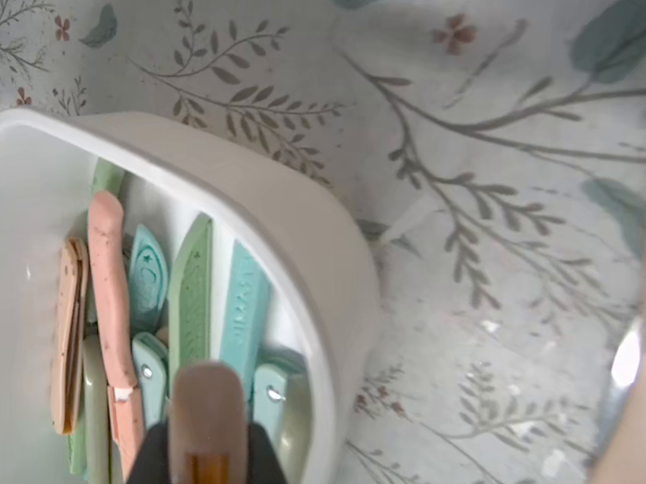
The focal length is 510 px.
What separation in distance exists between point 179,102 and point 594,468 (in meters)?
0.173

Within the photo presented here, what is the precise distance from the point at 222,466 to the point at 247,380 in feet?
0.445

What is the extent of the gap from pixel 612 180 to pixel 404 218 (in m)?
0.055

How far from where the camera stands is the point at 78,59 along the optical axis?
0.717 feet

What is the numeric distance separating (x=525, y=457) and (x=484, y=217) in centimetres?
7.2

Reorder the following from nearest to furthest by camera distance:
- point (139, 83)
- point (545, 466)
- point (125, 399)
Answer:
point (545, 466)
point (139, 83)
point (125, 399)

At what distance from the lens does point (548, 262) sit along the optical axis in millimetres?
162

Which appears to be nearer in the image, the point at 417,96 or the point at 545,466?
the point at 417,96

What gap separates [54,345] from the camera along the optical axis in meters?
0.247

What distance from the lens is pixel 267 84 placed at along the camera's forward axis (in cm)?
18.0

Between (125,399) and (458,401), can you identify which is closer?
(458,401)

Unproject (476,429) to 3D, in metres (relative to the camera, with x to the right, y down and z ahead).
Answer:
(0.046, 0.054, 0.190)

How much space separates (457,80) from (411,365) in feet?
0.298

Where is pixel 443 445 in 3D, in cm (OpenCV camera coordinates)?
(3.7, 6.2, 19.7)

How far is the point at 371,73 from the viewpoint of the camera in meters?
0.163

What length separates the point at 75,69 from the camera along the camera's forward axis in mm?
221

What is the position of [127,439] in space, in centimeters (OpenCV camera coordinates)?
(-9.3, 8.5, 23.9)

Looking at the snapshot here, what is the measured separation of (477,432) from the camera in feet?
0.623

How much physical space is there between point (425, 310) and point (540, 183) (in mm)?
52

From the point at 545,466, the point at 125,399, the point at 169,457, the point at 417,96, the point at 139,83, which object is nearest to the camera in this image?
the point at 169,457

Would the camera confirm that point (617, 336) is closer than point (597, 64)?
No

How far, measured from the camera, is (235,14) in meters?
0.176

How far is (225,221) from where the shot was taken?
123 millimetres
